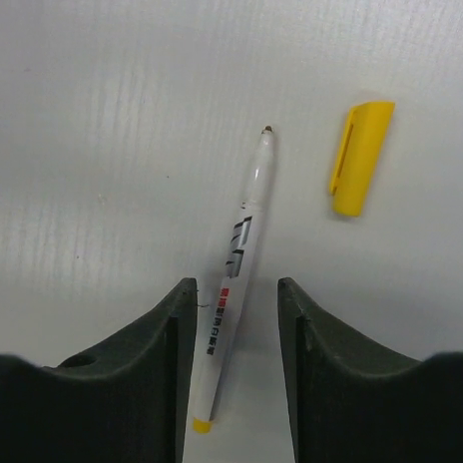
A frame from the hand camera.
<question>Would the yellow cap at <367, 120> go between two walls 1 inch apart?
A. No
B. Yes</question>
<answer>B. Yes</answer>
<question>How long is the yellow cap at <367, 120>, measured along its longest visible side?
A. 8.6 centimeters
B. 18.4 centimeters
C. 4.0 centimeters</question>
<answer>C. 4.0 centimeters</answer>
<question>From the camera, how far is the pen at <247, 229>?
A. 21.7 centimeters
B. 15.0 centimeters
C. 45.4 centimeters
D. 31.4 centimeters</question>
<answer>B. 15.0 centimeters</answer>
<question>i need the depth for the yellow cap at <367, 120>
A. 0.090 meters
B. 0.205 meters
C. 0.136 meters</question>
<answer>C. 0.136 meters</answer>
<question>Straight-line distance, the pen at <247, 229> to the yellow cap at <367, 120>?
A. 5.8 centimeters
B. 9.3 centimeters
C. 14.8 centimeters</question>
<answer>A. 5.8 centimeters</answer>
